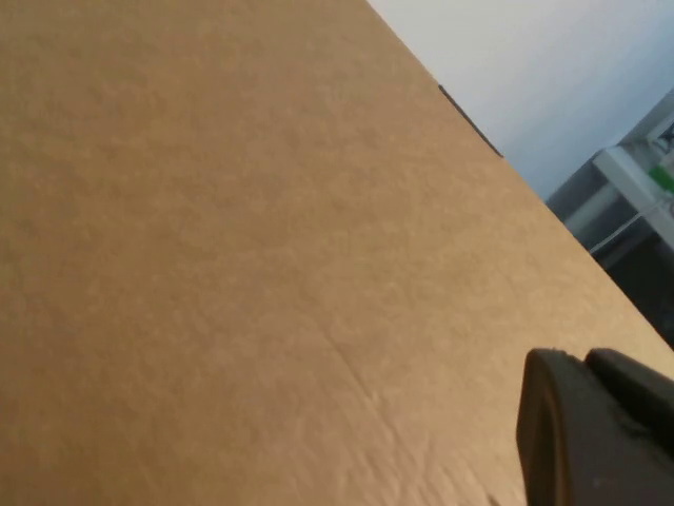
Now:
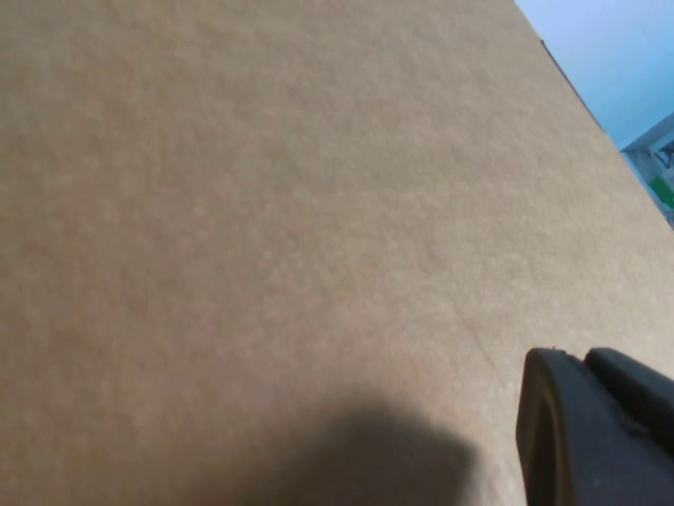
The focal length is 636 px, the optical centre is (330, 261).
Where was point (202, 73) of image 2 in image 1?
[96, 183]
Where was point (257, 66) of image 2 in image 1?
[146, 168]
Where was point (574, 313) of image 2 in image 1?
[448, 325]
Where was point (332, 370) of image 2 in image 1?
[205, 399]
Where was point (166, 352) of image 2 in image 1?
[61, 402]
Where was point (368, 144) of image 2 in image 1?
[248, 214]
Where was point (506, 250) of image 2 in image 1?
[381, 281]
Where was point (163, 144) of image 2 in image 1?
[61, 246]
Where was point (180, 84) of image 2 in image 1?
[77, 196]
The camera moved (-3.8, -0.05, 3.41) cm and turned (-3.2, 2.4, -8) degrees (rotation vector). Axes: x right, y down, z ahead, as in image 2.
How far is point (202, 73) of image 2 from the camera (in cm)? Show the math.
In image 1: (96, 183)
Lens distortion: small
Corrected for the turn = (96, 183) rotated by (3.2, -2.4, 8) degrees = (79, 111)
Disparity in x = 79 - 202 = -123 px
Pixels from centre = 79 - 330 = -251 px
Depth = (focal length * move right - pixels from centre * move ahead) / disparity = (636 * (-3.8) - (-251) * 3.41) / (-123) = (-2416.8 - (-855.91)) / (-123) = -1560.89 / (-123) = 12.7 cm
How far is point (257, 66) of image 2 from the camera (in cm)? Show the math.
In image 1: (146, 168)
Lens distortion: small
Corrected for the turn = (146, 168) rotated by (3.2, -2.4, 8) degrees = (132, 103)
Disparity in x = 132 - 257 = -125 px
Pixels from centre = 132 - 330 = -198 px
Depth = (focal length * move right - pixels from centre * move ahead) / disparity = (636 * (-3.8) - (-198) * 3.41) / (-125) = (-2416.8 - (-675.18)) / (-125) = -1741.62 / (-125) = 13.9 cm
